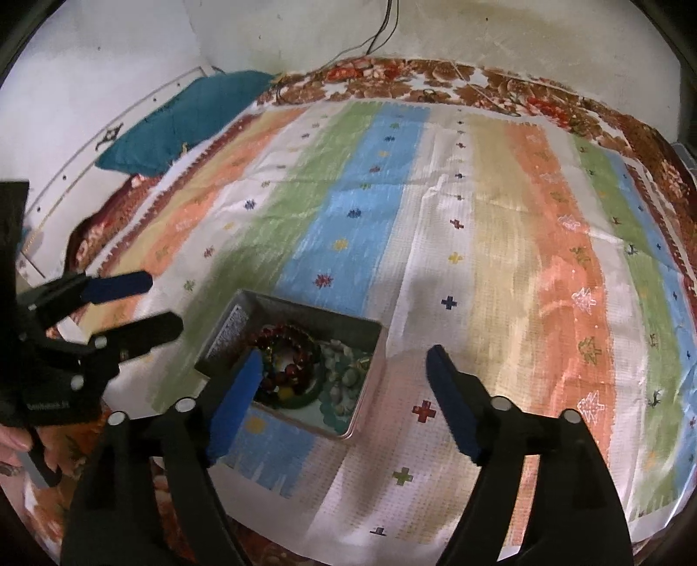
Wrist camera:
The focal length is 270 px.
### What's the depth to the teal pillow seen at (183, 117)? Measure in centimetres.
about 61.1 cm

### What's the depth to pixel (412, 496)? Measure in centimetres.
about 15.8 cm

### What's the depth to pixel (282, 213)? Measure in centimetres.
about 39.5 cm

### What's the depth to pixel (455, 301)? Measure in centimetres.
about 26.3 cm

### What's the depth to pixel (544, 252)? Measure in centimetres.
about 27.6 cm

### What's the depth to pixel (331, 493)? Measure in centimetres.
about 16.8 cm

